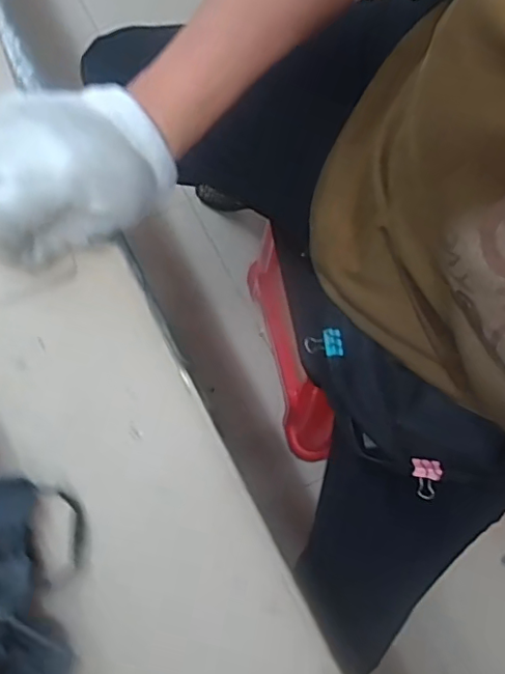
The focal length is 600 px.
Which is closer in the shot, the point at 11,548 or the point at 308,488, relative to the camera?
the point at 11,548

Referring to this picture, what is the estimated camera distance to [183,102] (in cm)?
39.6

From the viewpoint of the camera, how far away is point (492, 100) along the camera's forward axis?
0.753ft

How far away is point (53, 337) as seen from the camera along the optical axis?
0.383 metres

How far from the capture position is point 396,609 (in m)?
0.519

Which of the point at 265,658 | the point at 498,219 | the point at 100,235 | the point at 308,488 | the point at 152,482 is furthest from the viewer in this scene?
the point at 308,488

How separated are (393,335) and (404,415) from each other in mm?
58

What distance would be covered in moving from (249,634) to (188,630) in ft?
0.113

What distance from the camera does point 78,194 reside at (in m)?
0.369

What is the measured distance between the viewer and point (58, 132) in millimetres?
371

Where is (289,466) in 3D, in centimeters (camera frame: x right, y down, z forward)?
(6.5, 22.6, 103.0)

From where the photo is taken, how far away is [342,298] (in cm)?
42.5

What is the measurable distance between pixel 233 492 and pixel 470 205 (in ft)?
0.683

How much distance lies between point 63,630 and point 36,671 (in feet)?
0.093

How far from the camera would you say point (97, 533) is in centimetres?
34.9

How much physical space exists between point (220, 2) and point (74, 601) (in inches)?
14.10

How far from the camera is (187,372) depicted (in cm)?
37.2

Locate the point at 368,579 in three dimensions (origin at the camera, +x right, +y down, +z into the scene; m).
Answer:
(0.105, 0.220, 0.528)

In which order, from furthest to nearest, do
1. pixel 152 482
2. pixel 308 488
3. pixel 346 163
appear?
1. pixel 308 488
2. pixel 346 163
3. pixel 152 482

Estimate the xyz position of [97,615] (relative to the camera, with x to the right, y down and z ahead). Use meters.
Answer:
(-0.087, 0.157, 0.330)

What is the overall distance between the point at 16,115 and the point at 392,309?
0.869 ft

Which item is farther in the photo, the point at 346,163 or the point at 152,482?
the point at 346,163

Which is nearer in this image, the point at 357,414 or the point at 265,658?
the point at 265,658
